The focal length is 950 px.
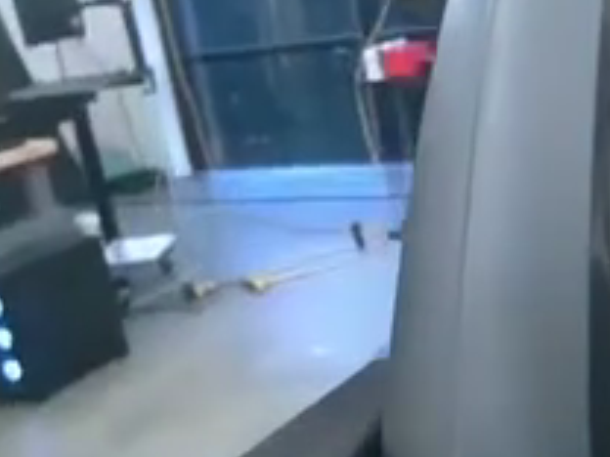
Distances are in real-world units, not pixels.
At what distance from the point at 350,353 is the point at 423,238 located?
3.297 meters

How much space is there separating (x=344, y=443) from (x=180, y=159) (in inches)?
215.23

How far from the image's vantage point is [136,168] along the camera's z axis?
521.4 cm

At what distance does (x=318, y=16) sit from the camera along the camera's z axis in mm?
5024

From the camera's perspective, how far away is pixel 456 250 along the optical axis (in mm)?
79

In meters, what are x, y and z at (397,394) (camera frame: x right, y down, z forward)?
(0.008, 0.015, 0.084)

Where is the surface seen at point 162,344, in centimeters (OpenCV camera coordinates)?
(-50.7, 43.7, 379.4)

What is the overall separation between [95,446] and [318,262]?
151.4 cm

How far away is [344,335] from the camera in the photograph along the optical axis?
3510mm

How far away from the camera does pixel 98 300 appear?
364.3cm

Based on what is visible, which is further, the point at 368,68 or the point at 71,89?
the point at 368,68

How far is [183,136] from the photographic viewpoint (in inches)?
217.63

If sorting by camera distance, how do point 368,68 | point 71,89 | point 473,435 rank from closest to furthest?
1. point 473,435
2. point 71,89
3. point 368,68

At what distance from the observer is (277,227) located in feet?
16.359

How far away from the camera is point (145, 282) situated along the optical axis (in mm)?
4447

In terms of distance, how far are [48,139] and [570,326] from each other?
3.895 m

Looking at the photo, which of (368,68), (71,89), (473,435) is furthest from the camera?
(368,68)

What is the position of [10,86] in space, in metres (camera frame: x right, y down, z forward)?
(-1.161, -0.580, 4.280)

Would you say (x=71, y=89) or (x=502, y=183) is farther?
(x=71, y=89)

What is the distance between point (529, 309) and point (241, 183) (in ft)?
17.656

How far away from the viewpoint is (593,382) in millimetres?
72

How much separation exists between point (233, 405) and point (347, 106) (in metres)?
2.371
